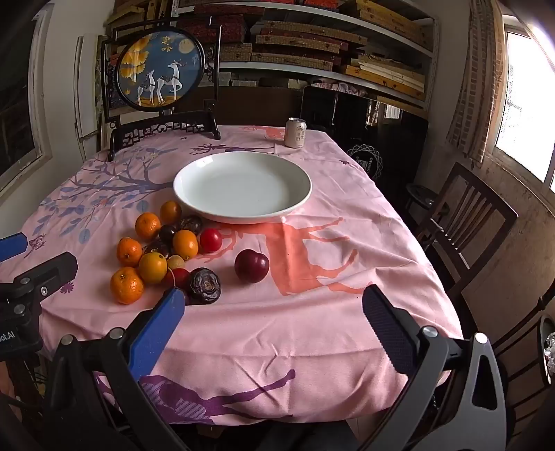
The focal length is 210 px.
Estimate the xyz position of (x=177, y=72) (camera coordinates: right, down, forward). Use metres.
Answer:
(-0.315, -0.501, 0.506)

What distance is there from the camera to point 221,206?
13.88 inches

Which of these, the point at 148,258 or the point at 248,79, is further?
the point at 248,79

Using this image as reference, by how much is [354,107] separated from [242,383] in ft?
4.730

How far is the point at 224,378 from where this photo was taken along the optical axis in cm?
15.1

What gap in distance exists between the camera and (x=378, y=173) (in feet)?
4.492

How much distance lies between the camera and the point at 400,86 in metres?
1.065

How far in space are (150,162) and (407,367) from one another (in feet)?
2.014

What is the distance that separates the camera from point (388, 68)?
1.032 meters

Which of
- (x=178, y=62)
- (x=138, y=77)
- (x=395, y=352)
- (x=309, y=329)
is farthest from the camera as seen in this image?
(x=178, y=62)

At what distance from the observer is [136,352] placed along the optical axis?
0.056 m

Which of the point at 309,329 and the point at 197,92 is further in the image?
the point at 197,92

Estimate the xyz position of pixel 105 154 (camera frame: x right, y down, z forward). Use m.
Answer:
(-0.586, -0.251, 0.536)

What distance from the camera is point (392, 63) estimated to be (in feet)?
3.447

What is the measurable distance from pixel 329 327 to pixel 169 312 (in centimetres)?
17.0

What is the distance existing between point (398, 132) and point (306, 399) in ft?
5.138

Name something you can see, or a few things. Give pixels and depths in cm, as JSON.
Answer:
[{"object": "unreadable can", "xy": [295, 132], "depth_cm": 60.8}, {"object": "plate", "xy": [242, 163], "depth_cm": 47.0}]

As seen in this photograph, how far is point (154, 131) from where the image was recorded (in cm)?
60.0
